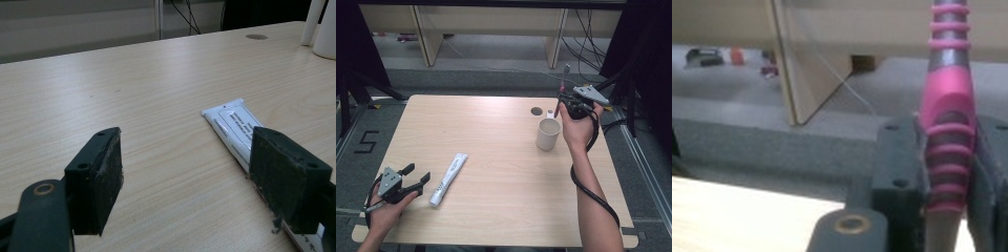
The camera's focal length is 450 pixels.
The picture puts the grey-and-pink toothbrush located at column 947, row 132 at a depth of 9 cm.
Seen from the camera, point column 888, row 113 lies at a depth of 190 cm.
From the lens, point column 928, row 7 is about 145 cm away.
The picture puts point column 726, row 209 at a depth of 46 cm.
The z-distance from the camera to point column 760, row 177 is 164 cm.
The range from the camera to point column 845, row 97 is 208 cm.
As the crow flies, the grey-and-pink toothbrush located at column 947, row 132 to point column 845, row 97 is 199 cm.
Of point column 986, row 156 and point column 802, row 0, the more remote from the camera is point column 802, row 0.
